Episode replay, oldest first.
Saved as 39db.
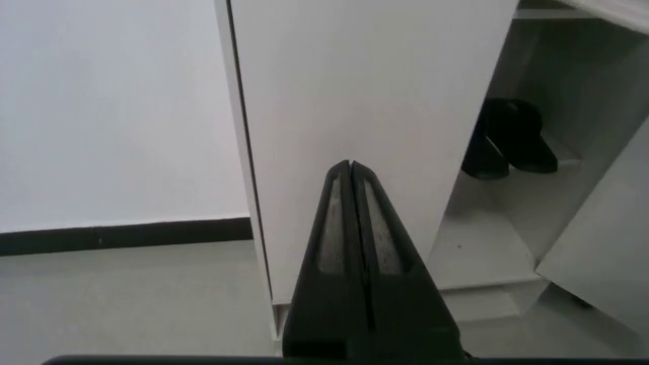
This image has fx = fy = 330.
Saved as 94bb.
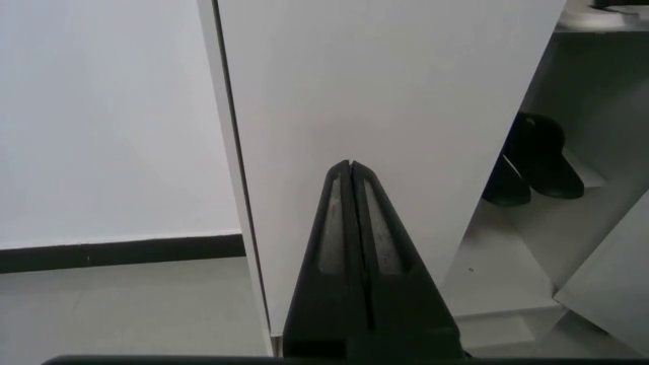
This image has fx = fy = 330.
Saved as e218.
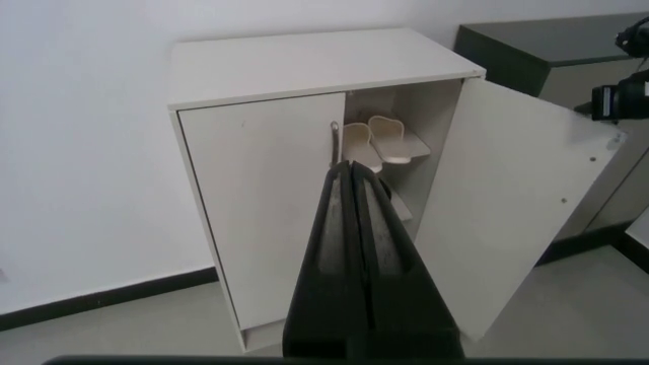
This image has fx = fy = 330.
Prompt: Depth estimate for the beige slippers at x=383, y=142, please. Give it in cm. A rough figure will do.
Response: 81 centimetres

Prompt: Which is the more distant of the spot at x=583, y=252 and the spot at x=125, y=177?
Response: the spot at x=583, y=252

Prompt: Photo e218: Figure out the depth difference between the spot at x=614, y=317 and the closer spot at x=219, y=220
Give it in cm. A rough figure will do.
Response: 57 centimetres

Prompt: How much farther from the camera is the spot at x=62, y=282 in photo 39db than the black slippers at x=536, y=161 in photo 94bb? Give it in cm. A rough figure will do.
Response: 24 centimetres

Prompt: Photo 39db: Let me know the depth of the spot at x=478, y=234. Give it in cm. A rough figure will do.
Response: 70 centimetres

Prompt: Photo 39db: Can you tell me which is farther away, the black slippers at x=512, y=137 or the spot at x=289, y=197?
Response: the black slippers at x=512, y=137

